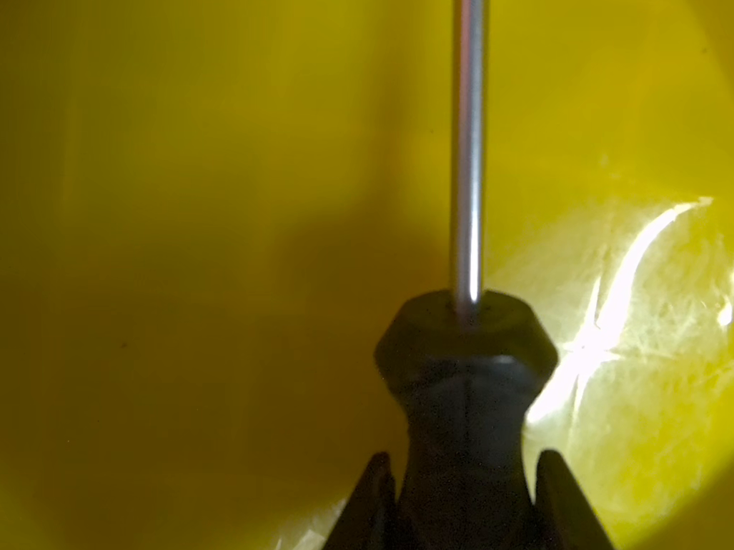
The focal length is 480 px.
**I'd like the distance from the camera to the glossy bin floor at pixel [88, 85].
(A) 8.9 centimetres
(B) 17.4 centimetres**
(A) 8.9 centimetres

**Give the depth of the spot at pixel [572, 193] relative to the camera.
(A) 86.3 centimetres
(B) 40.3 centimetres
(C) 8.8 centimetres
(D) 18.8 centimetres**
(C) 8.8 centimetres

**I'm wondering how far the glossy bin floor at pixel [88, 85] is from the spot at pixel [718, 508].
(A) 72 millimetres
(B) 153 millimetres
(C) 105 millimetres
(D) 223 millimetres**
(B) 153 millimetres

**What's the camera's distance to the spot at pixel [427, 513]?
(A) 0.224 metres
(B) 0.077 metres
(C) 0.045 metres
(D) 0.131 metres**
(B) 0.077 metres

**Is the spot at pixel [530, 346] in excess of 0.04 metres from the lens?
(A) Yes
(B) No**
(A) Yes

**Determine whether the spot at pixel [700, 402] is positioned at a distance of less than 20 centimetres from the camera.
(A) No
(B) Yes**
(B) Yes

